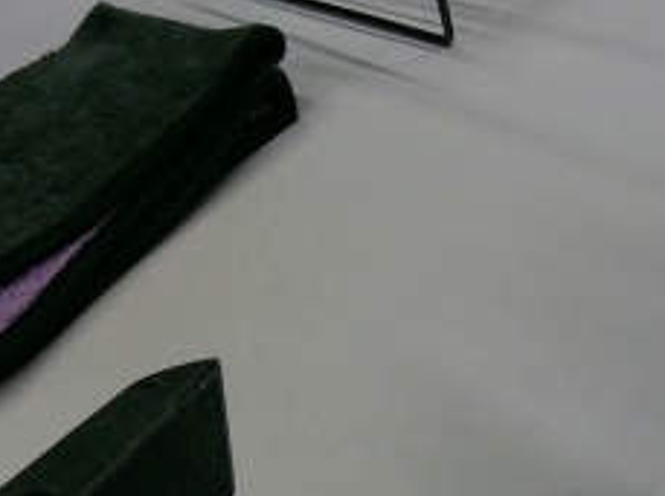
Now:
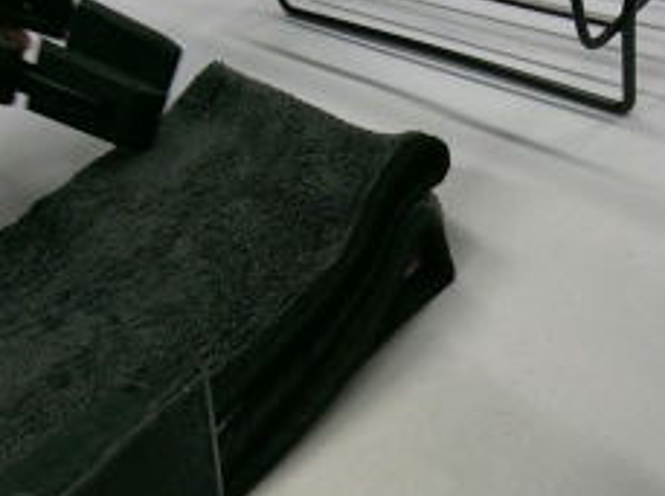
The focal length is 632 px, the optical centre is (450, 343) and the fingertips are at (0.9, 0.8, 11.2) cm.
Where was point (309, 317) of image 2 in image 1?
[179, 135]
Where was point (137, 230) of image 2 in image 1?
[45, 111]
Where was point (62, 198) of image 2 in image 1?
out of view
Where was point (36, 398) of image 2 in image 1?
out of view
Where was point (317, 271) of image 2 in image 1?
[183, 109]
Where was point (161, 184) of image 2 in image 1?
[64, 83]
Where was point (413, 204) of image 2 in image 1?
[263, 70]
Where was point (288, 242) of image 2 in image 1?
[159, 98]
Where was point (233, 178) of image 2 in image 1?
[120, 72]
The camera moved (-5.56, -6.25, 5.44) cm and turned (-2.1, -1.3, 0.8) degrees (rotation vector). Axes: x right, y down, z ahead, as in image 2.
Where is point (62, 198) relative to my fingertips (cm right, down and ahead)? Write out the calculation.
Match in image 1: out of view, so can't triangulate
Depth by eye ≈ 23.0 cm
Right of the camera ≈ -14.3 cm
Down from the camera ≈ -5.3 cm
Offset = (right, down, depth) − fingertips = (-14.3, -5.3, 23.0) − (0.9, 0.8, 11.2) = (-15.2, -6.1, 11.8) cm
Between the fingers? no
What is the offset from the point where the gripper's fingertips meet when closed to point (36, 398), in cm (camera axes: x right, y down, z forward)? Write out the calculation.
Match in image 1: out of view, so can't triangulate
Depth by eye ≈ 17.8 cm
Right of the camera = (x − centre x) × depth ÷ focal length = (36 − 450) × 17.8 ÷ 632 = -11.7 cm
Down from the camera = (y − centre y) × depth ÷ focal length = (398 − 343) × 17.8 ÷ 632 = 1.5 cm
Offset = (right, down, depth) − fingertips = (-11.7, 1.5, 17.8) − (0.9, 0.8, 11.2) = (-12.6, 0.7, 6.6) cm
Between the fingers? no
